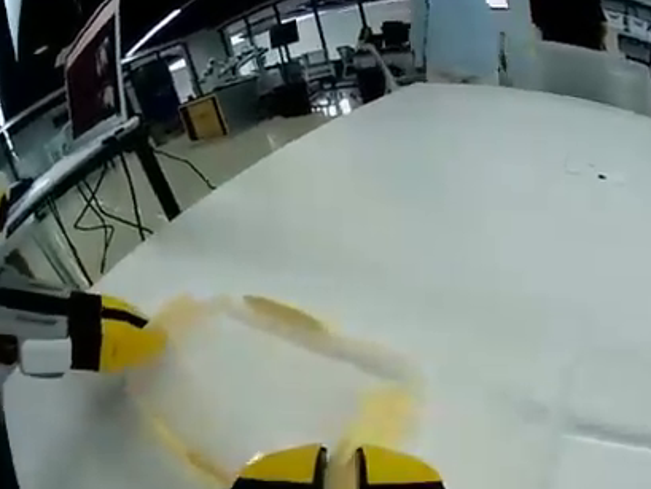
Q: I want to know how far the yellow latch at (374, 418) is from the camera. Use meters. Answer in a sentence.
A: I'd say 0.148 m.
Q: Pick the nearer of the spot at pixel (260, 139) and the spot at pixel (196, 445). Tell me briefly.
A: the spot at pixel (196, 445)
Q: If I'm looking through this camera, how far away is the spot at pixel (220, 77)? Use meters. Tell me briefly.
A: 4.090 m.
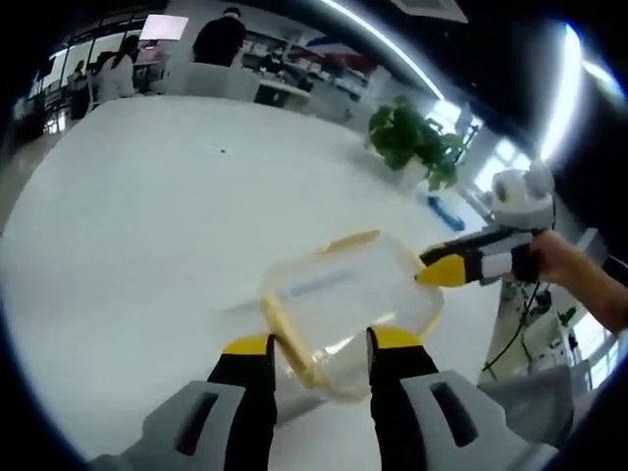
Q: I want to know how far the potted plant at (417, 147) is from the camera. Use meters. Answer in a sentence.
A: I'd say 0.554 m.
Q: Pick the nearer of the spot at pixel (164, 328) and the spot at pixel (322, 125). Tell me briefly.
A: the spot at pixel (164, 328)
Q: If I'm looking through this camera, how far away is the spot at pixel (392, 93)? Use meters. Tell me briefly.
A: 4.415 m.
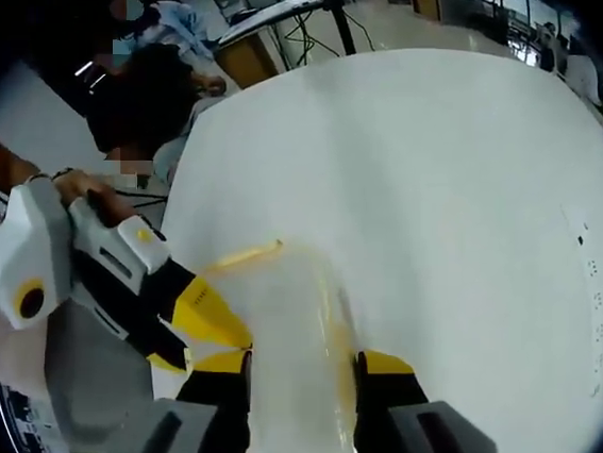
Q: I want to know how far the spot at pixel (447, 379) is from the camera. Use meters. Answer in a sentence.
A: I'd say 0.120 m.
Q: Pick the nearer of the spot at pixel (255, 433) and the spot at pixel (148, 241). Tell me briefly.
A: the spot at pixel (148, 241)
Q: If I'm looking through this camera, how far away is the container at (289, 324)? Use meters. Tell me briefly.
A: 0.185 m.
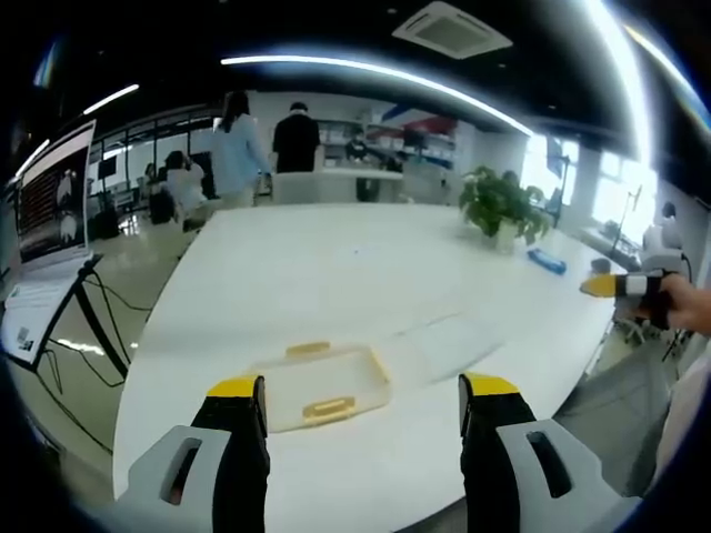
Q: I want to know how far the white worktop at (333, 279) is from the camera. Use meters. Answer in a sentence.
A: I'd say 0.511 m.
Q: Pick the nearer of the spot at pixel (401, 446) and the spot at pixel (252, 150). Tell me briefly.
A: the spot at pixel (401, 446)
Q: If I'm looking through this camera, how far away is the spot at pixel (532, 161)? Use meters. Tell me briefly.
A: 3.966 m.
